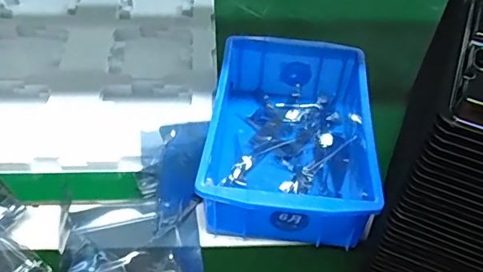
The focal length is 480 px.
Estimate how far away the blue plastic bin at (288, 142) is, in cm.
42.1
